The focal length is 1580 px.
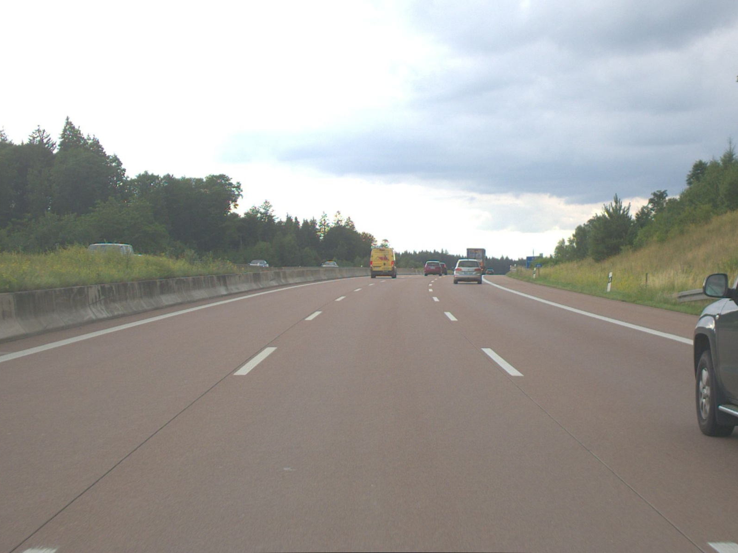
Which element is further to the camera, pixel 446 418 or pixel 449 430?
pixel 446 418

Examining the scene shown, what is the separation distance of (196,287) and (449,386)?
108 feet

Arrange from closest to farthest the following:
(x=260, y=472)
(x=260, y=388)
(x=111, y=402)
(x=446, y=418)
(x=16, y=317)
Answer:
1. (x=260, y=472)
2. (x=446, y=418)
3. (x=111, y=402)
4. (x=260, y=388)
5. (x=16, y=317)

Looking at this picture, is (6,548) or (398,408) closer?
(6,548)

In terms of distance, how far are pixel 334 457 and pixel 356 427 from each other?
215 cm

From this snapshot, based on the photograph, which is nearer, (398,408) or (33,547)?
(33,547)

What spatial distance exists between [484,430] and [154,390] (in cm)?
513

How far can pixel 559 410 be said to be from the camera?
619 inches

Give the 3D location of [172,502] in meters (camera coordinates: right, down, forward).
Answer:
(-1.21, 1.38, 9.71)

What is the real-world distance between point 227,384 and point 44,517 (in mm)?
9349

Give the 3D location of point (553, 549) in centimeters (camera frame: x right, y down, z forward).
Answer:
(97, 143, 831)

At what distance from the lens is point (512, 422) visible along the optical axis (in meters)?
14.4

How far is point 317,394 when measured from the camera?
17183 mm

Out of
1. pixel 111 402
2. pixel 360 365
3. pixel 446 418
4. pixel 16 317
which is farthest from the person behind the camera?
pixel 16 317

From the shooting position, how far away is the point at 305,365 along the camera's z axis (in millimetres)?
21495

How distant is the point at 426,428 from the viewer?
13952 millimetres

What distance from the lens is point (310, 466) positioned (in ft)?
37.8

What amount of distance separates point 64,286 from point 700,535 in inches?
972

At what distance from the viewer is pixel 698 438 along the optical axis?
13.3m

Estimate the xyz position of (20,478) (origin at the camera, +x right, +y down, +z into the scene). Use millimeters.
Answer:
(-2342, 1350, 10637)

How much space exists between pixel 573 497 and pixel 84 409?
6.65 metres

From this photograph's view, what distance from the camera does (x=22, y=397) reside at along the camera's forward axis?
16.5m

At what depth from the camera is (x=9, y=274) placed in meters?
29.1
